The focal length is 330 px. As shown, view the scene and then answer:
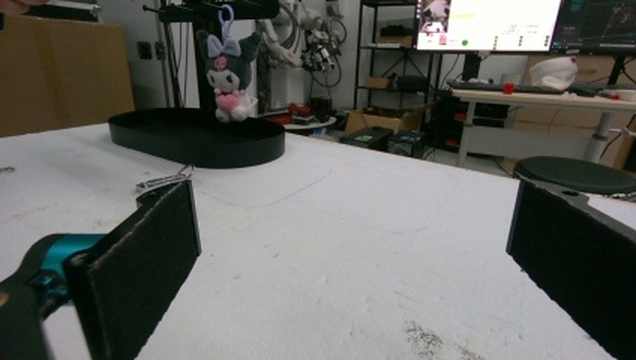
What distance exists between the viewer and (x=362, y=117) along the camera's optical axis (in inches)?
99.95

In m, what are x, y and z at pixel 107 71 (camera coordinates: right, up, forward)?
(-1.068, 0.557, 1.643)

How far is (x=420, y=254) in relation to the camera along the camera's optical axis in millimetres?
232

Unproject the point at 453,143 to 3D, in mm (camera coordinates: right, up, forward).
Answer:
(1114, 305, 2648)

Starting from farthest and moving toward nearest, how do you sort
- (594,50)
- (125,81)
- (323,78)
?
(323,78)
(125,81)
(594,50)

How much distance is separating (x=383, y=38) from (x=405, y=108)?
27.31 inches

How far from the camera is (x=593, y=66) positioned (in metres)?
1.879

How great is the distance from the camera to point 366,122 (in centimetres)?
253.8

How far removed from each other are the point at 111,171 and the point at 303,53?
2.751m

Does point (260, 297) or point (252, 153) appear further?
point (252, 153)

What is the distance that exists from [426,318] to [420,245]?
7.5 centimetres

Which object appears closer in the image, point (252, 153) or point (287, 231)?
point (287, 231)

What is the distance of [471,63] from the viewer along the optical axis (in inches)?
63.05

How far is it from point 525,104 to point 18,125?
2.061m

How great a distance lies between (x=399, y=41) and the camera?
2786 millimetres

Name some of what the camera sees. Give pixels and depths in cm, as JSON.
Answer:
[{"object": "small plush toy", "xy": [225, 71], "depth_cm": 44.4}]

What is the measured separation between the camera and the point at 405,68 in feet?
9.898

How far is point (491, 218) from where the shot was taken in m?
0.284
